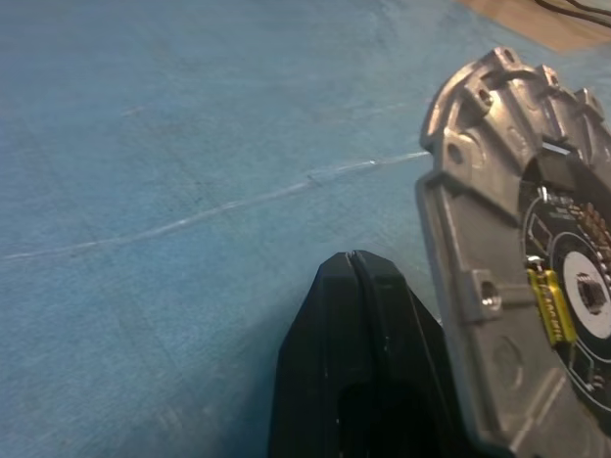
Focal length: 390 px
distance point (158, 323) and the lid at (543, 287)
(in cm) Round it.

Approximately 9 centimeters.

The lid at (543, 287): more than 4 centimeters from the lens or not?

yes

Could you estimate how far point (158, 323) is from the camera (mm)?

The depth is 98 millimeters.

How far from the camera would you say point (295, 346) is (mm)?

Roughly 69 millimeters from the viewpoint.

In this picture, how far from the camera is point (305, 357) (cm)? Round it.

It's about 6 centimeters away.

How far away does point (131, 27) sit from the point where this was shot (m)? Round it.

Approximately 0.21 meters.

